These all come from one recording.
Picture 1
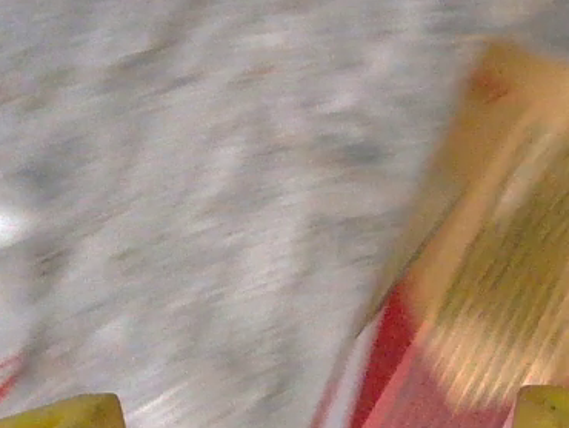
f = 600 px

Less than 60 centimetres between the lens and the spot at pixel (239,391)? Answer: Yes
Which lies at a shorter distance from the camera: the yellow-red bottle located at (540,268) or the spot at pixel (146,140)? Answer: I'd say the yellow-red bottle located at (540,268).
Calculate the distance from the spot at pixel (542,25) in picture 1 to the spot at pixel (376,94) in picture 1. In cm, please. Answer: Around 5.8 centimetres.
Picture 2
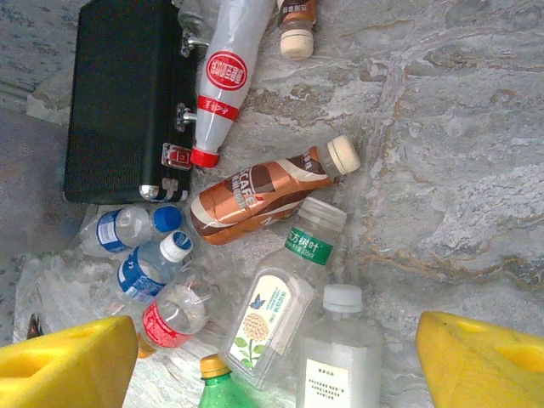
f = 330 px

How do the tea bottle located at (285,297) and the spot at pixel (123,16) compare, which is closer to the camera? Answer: The tea bottle located at (285,297) is closer.
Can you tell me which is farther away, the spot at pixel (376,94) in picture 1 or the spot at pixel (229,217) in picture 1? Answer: I think the spot at pixel (229,217) in picture 1.
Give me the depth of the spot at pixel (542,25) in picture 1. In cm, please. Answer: I'd estimate 17.8 centimetres.
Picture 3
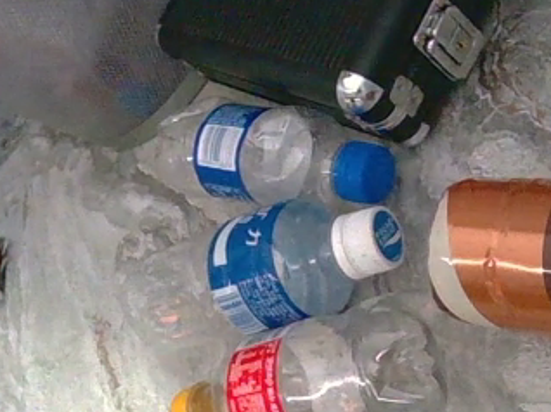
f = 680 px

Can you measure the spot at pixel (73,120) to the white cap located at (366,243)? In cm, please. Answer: Approximately 30.8 centimetres.
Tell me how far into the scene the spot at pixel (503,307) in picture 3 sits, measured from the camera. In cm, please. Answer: Somewhere near 23.9 centimetres.
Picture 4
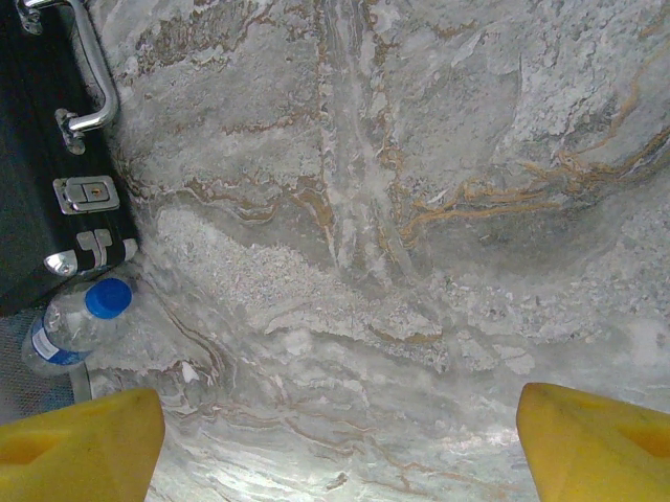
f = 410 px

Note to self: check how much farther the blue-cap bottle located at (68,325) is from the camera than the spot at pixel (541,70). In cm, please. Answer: Looks like 18.6 centimetres.
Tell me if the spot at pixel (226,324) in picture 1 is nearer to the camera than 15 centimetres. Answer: No
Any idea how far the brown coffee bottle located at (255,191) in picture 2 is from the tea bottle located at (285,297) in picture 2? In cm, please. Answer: About 9.4 centimetres, straight-line.
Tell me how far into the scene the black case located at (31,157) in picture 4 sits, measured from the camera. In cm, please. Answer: Somewhere near 28.1 centimetres.
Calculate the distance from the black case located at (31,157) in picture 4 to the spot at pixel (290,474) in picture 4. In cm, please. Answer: It comes to 28.4 centimetres.
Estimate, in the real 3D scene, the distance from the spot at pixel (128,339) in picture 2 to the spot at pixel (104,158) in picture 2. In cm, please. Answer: About 38.5 centimetres.
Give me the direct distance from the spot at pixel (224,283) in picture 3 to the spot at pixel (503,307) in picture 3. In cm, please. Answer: roughly 13.9 centimetres
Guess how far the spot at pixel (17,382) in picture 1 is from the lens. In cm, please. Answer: 33.0 centimetres.
